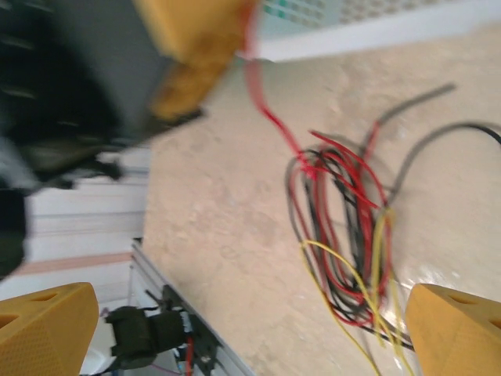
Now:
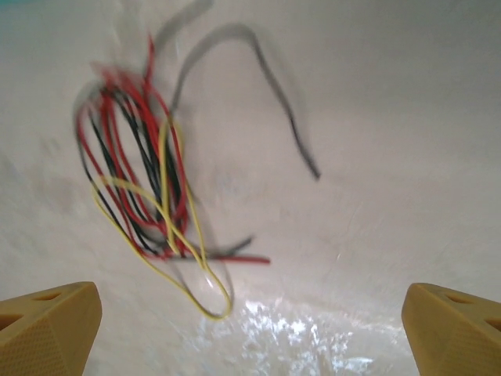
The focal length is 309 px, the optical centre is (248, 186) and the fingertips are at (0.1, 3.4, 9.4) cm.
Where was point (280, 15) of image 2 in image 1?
out of view
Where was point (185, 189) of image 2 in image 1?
[387, 269]
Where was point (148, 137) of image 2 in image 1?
[357, 209]
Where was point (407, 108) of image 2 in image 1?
out of view
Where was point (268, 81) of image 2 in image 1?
out of view
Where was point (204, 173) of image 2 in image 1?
[411, 258]
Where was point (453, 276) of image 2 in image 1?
out of view
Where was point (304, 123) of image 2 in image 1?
out of view
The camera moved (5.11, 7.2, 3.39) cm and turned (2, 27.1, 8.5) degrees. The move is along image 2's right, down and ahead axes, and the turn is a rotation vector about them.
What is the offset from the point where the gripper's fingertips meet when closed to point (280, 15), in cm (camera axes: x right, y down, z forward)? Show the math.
Match in image 1: out of view, so can't triangulate
Depth ≈ 22.8 cm
Right of the camera = (x − centre x) × depth ÷ focal length = (280 − 248) × 22.8 ÷ 309 = 2.4 cm
Down from the camera = (y − centre y) × depth ÷ focal length = (15 − 186) × 22.8 ÷ 309 = -12.6 cm
Offset = (right, down, depth) − fingertips = (2.4, -12.6, 22.8) − (0.1, 3.4, 9.4) = (2.3, -16.0, 13.4) cm
Is that point where the fingertips would close? no
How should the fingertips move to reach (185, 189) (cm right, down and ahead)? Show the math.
Match in image 1: (387, 269)
Lens distortion: small
Without the rotation = (387, 269) rotated by (-2, -27.1, -8.5) degrees = (244, 263)
Shift in y = 263 − 189 = 74 px
Pixels from centre = 263 − 186 = 77 px
Depth = (focal length × move down − pixels from centre × move ahead) ÷ shift = (309 × 7.2 − 77 × 3.39) ÷ 74 = (2224.8 − 261.03) ÷ 74 = 1963.77 ÷ 74 = 26.5 cm
Right of the camera = (x − centre x) × depth ÷ focal length = (185 − 248) × 26.5 ÷ 309 = -5.4 cm
Down from the camera = (y − centre y) × depth ÷ focal length = (189 − 186) × 26.5 ÷ 309 = 0.3 cm
Offset = (right, down, depth) − fingertips = (-5.4, 0.3, 26.5) − (0.1, 3.4, 9.4) = (-5.5, -3.1, 17.1) cm
Is that point where the fingertips would close? no
